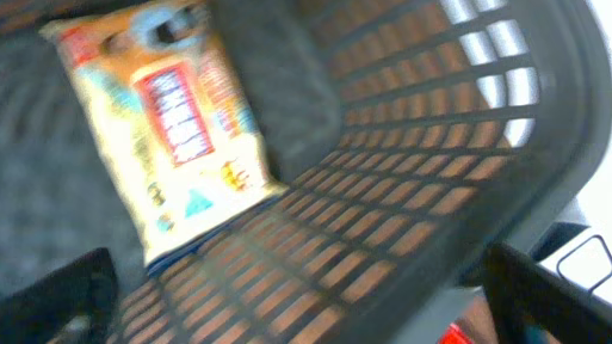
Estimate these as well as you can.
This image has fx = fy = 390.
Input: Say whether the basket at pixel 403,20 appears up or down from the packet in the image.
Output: Up
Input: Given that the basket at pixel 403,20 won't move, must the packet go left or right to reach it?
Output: Right
